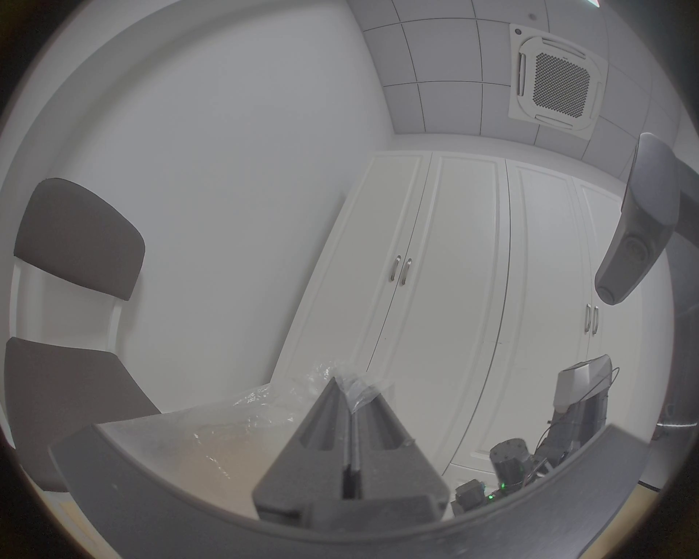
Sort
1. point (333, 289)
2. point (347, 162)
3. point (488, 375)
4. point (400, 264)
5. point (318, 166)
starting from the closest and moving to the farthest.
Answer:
1. point (488, 375)
2. point (400, 264)
3. point (333, 289)
4. point (318, 166)
5. point (347, 162)

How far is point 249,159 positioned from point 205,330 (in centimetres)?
74.3

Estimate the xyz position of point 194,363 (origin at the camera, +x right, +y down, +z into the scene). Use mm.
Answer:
(-665, 362, 628)

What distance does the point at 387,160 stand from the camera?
3.161ft

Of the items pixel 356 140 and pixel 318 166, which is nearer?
pixel 318 166

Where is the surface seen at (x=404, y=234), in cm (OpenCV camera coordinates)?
(23.4, -19.2, 77.1)

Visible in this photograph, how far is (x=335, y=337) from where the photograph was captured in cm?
73.3

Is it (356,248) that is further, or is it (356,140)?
(356,140)

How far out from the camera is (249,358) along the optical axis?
35.46 inches

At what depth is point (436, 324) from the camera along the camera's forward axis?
609 mm

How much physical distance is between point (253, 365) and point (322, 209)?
1.012 meters

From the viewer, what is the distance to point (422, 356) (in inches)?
23.23

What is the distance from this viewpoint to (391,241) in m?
0.784

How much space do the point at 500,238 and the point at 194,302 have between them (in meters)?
1.213

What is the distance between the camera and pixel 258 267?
84.0cm

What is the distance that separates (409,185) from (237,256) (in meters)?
0.866

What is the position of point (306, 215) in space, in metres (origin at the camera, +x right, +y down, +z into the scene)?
(-0.244, -0.367, 1.028)

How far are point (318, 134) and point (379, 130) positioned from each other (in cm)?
94.2

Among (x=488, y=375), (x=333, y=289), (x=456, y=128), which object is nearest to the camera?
(x=488, y=375)

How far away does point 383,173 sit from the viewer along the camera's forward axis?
36.99 inches

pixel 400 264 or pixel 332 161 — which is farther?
pixel 332 161

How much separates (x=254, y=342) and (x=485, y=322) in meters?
1.048

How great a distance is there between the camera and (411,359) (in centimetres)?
60.2
